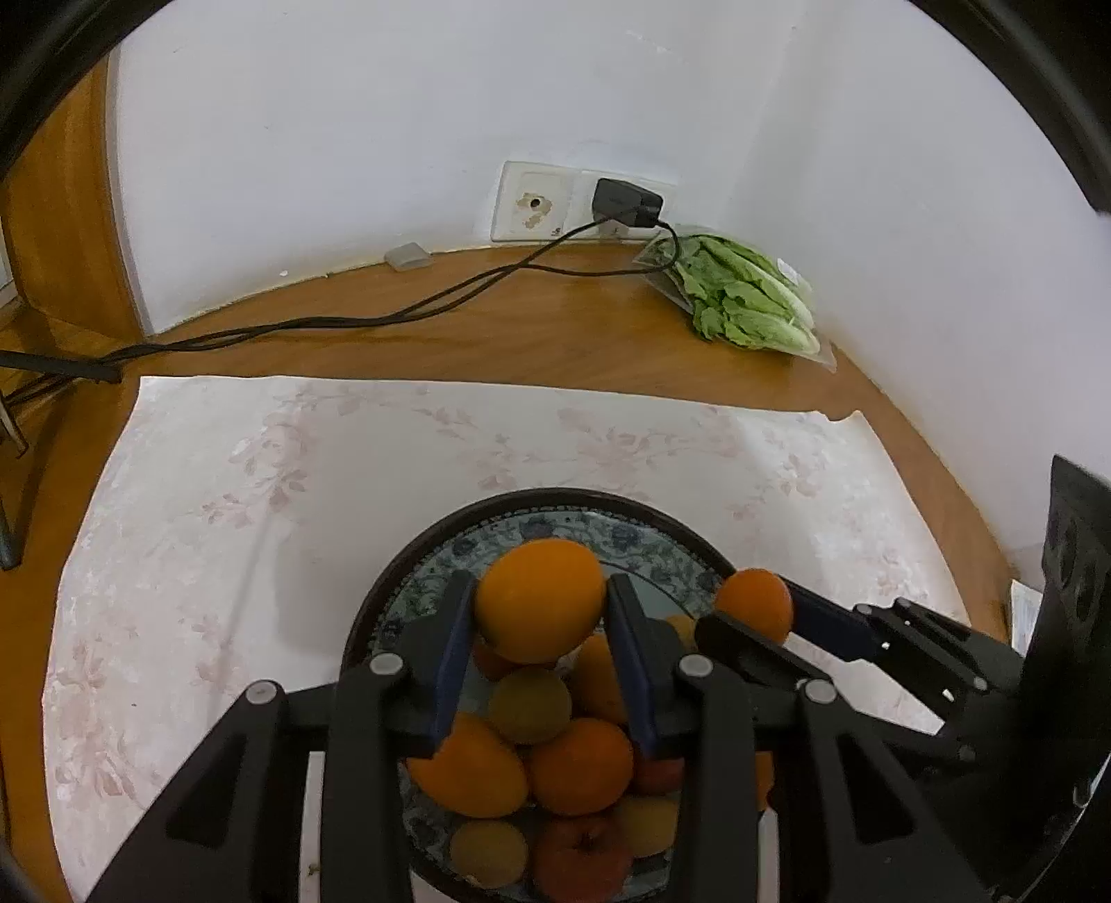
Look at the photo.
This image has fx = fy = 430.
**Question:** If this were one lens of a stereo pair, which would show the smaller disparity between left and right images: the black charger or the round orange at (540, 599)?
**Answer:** the black charger

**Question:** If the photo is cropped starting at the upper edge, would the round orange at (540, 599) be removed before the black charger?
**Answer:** no

